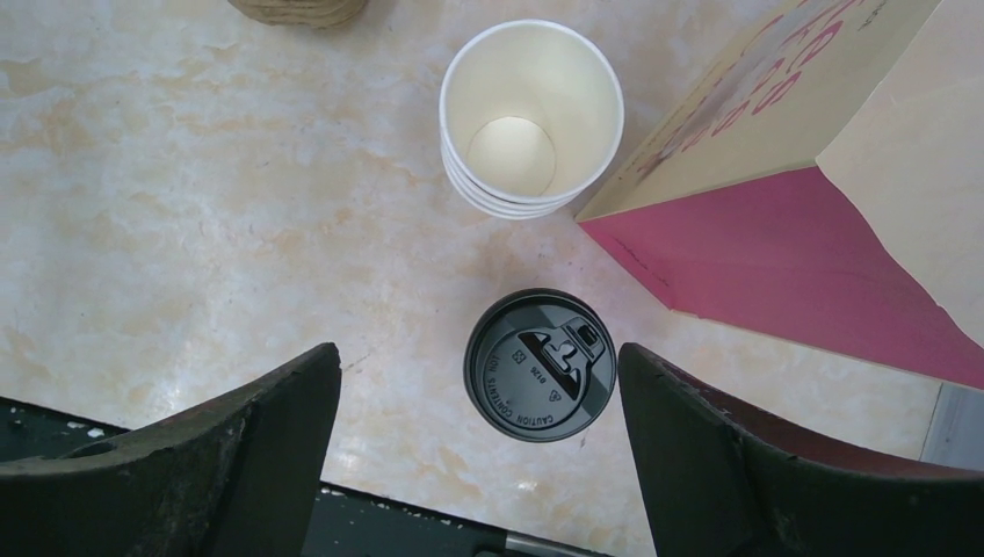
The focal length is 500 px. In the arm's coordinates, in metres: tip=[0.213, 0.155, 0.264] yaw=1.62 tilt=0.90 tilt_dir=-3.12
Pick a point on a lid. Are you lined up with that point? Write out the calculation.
Lid: at (541, 348)
Spot straight below the gripper: (474, 323)
Gap right in the picture ≈ 0.038 m
Gap up in the picture ≈ -0.014 m
Picture right, in the arm's axes = (cos(yaw), sin(yaw)) = (cos(1.62), sin(1.62)) = (-0.049, 0.999)
Picture up, in the arm's axes = (-sin(yaw), cos(yaw)) = (-0.999, -0.049)
Move = gap right × picture right + gap up × picture up = 0.038 × (-0.049, 0.999) + (-0.014) × (-0.999, -0.049) = (0.012, 0.039) m
Goal = tip + move = (0.213, 0.155) + (0.012, 0.039) = (0.225, 0.194) m
Length of the move = √(0.012² + 0.039²) = 0.041 m
Lined up (within 0.02 m)? 0.041 ≥ 0.02, so no
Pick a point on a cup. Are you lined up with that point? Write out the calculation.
Cup: at (530, 109)
Spot straight below the gripper: (474, 323)
Gap right in the picture ≈ 0.037 m
Gap up in the picture ≈ 0.138 m
Picture right, in the arm's axes = (cos(yaw), sin(yaw)) = (cos(1.62), sin(1.62)) = (-0.049, 0.999)
Picture up, in the arm's axes = (-sin(yaw), cos(yaw)) = (-0.999, -0.049)
Move = gap right × picture right + gap up × picture up = 0.037 × (-0.049, 0.999) + 0.138 × (-0.999, -0.049) = (-0.140, 0.030) m
Goal = tip + move = (0.213, 0.155) + (-0.140, 0.030) = (0.073, 0.185) m
Length of the move = √((-0.140)² + 0.030²) = 0.143 m
Lined up (within 0.02 m)? 0.143 ≥ 0.02, so no
